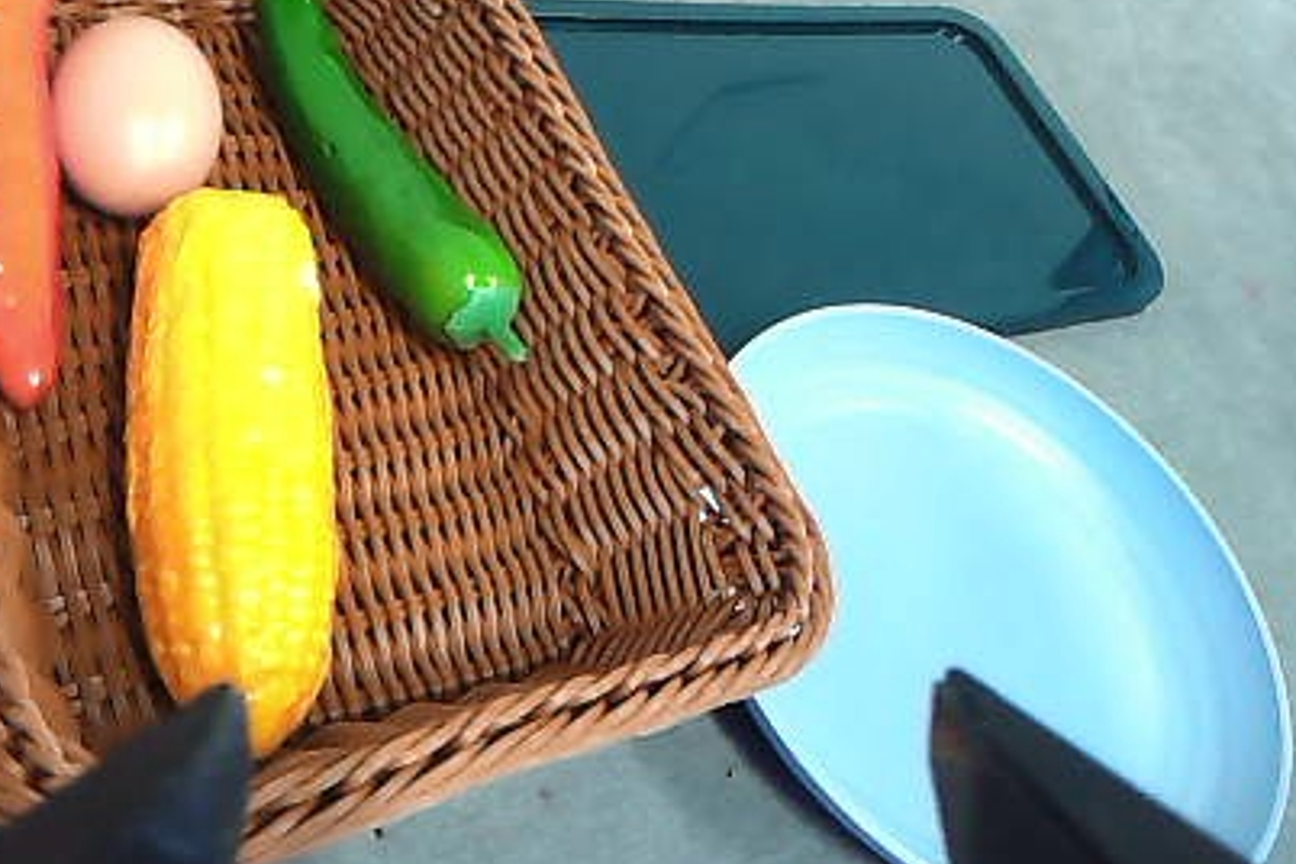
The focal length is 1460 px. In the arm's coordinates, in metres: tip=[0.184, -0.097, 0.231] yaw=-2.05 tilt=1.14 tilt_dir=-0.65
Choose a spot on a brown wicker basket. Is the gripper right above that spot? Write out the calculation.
Brown wicker basket: at (604, 527)
Going straight down, the gripper lands: below the image
Error right in the image ≈ 0.070 m
Error up in the image ≈ 0.168 m
Image right, in the arm's axes = (cos(yaw), sin(yaw)) = (cos(-2.05), sin(-2.05)) = (-0.461, -0.887)
Image up, in the arm's axes = (-sin(yaw), cos(yaw)) = (0.887, -0.461)
Move = error right × image right + error up × image up = 0.070 × (-0.461, -0.887) + 0.168 × (0.887, -0.461) = (0.117, -0.140) m
Goal = tip + move = (0.184, -0.097) + (0.117, -0.140) = (0.301, -0.237) m
Distance to move = √(0.117² + (-0.140)²) = 0.182 m
Lined up (within 0.02 m)? 0.182 ≥ 0.02, so no
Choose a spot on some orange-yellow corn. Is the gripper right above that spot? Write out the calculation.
Orange-yellow corn: at (233, 456)
Going straight down, the gripper lands: below the image
Error right in the image ≈ -0.027 m
Error up in the image ≈ 0.137 m
Image right, in the arm's axes = (cos(yaw), sin(yaw)) = (cos(-2.05), sin(-2.05)) = (-0.461, -0.887)
Image up, in the arm's axes = (-sin(yaw), cos(yaw)) = (0.887, -0.461)
Move = error right × image right + error up × image up = -0.027 × (-0.461, -0.887) + 0.137 × (0.887, -0.461) = (0.134, -0.039) m
Goal = tip + move = (0.184, -0.097) + (0.134, -0.039) = (0.318, -0.136) m
Distance to move = √(0.134² + (-0.039)²) = 0.140 m
Lined up (within 0.02 m)? 0.140 ≥ 0.02, so no
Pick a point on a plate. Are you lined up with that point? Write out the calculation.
Plate: at (1023, 575)
Going straight down, the gripper lands: below the image
Error right in the image ≈ 0.221 m
Error up in the image ≈ 0.205 m
Image right, in the arm's axes = (cos(yaw), sin(yaw)) = (cos(-2.05), sin(-2.05)) = (-0.461, -0.887)
Image up, in the arm's axes = (-sin(yaw), cos(yaw)) = (0.887, -0.461)
Move = error right × image right + error up × image up = 0.221 × (-0.461, -0.887) + 0.205 × (0.887, -0.461) = (0.080, -0.291) m
Goal = tip + move = (0.184, -0.097) + (0.080, -0.291) = (0.264, -0.388) m
Distance to move = √(0.080² + (-0.291)²) = 0.302 m
Lined up (within 0.02 m)? 0.302 ≥ 0.02, so no
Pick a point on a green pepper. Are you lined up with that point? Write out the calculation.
Green pepper: at (372, 169)
Going straight down, the gripper lands: below the image
Error right in the image ≈ -0.007 m
Error up in the image ≈ 0.254 m
Image right, in the arm's axes = (cos(yaw), sin(yaw)) = (cos(-2.05), sin(-2.05)) = (-0.461, -0.887)
Image up, in the arm's axes = (-sin(yaw), cos(yaw)) = (0.887, -0.461)
Move = error right × image right + error up × image up = -0.007 × (-0.461, -0.887) + 0.254 × (0.887, -0.461) = (0.229, -0.111) m
Goal = tip + move = (0.184, -0.097) + (0.229, -0.111) = (0.413, -0.208) m
Distance to move = √(0.229² + (-0.111)²) = 0.254 m
Lined up (within 0.02 m)? 0.254 ≥ 0.02, so no
